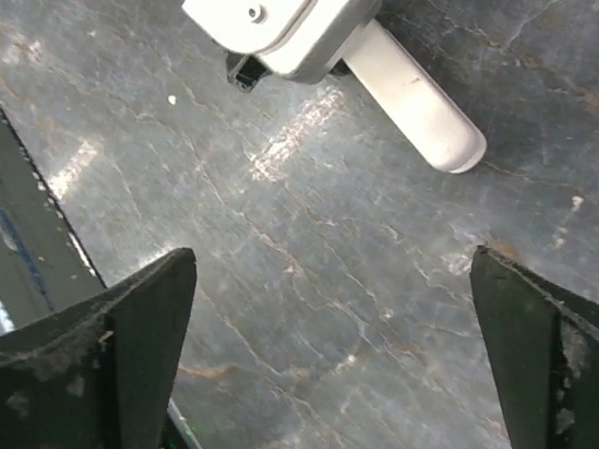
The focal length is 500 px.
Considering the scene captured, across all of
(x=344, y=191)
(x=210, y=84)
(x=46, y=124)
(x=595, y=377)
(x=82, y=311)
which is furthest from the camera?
(x=46, y=124)

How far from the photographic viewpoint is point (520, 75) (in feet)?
0.885

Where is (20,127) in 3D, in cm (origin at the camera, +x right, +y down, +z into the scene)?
(-24.9, -8.8, 45.7)

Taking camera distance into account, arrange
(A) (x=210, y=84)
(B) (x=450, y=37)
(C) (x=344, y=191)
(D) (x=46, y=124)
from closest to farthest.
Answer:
(B) (x=450, y=37)
(C) (x=344, y=191)
(A) (x=210, y=84)
(D) (x=46, y=124)

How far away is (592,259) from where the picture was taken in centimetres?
26.3

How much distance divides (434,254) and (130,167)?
0.817ft

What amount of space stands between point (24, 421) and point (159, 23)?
36.1 centimetres

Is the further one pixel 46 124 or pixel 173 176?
pixel 46 124

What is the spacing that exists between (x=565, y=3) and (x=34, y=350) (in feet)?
0.962

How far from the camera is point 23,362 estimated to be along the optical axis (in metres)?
0.076

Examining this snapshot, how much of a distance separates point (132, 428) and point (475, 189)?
0.236m

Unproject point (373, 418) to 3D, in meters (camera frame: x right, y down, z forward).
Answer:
(0.050, 0.129, 0.332)

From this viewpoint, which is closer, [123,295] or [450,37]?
[123,295]

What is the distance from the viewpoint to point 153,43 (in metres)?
0.383

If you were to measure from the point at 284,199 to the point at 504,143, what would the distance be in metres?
0.149

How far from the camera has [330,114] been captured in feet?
1.062

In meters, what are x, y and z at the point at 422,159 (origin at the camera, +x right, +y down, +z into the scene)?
(0.076, -0.040, 0.300)

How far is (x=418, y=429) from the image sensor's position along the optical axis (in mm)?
319

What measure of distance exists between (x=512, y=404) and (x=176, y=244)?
0.312 metres

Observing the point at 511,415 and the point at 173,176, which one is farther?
the point at 173,176

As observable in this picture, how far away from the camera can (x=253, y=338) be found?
1.208 feet

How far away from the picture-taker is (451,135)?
0.793 ft

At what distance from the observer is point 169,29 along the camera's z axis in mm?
374
